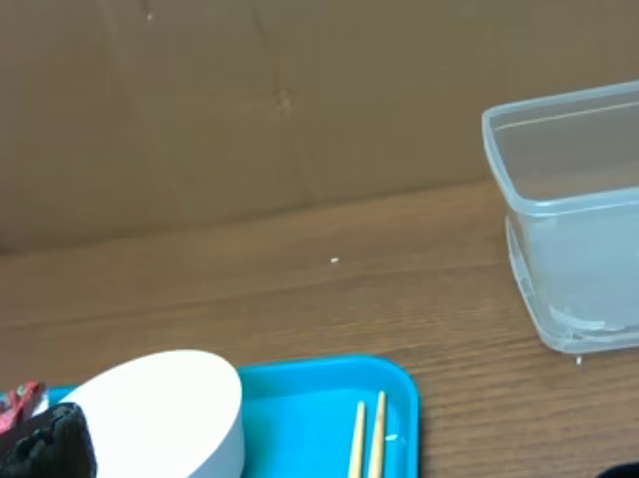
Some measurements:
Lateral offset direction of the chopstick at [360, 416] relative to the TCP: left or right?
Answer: left
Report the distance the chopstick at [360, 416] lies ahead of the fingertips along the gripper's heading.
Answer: around 20.2 centimeters
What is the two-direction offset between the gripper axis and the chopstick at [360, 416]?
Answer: left: 1.4 centimeters / down: 18.3 centimeters
